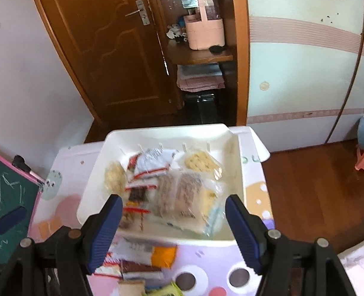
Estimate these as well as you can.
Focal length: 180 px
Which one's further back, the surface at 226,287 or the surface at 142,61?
the surface at 142,61

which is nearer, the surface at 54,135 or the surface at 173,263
the surface at 173,263

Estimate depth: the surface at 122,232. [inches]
roughly 10.9 in

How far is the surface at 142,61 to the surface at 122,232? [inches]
roughly 50.3 in

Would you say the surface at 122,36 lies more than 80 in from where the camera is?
no

